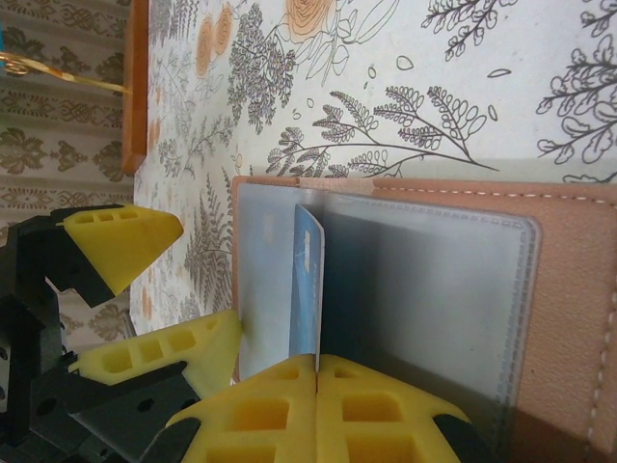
- viewer distance to the point at (568, 219): 2.5 inches
- camera depth of the point at (206, 151): 10.0 inches
- camera-to-point at (222, 177) distance: 8.9 inches
- the point at (538, 239) camera range: 2.6 inches
